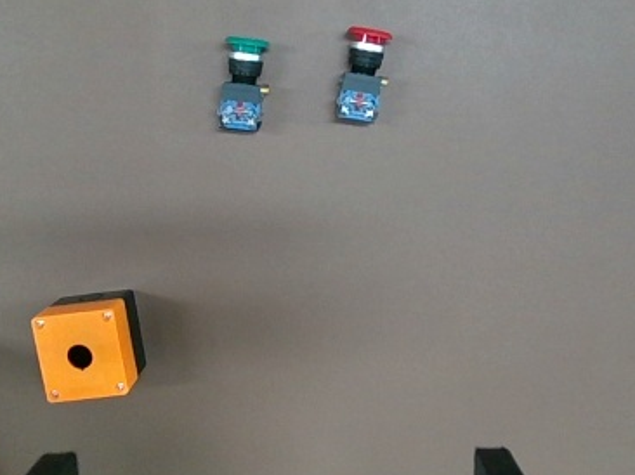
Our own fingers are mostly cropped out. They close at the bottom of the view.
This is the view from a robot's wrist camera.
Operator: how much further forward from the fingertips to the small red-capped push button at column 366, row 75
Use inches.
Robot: 16.8 in.
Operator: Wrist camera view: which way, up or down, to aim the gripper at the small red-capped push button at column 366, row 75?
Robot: Up.
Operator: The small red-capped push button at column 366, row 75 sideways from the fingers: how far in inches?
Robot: Right: 2.1 in.
